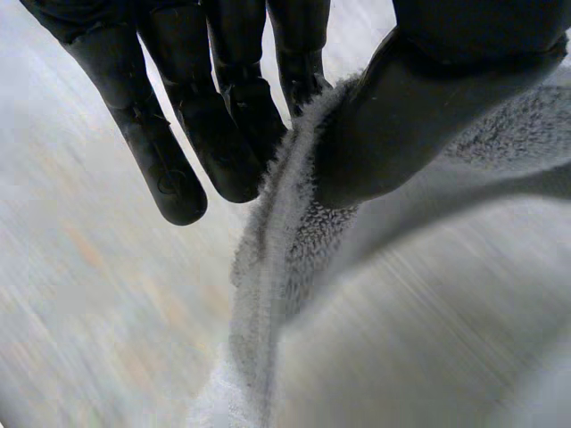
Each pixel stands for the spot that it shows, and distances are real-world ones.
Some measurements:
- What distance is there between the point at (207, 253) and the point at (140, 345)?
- 165mm
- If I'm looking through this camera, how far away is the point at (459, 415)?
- 502mm
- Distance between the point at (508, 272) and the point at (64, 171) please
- 740mm
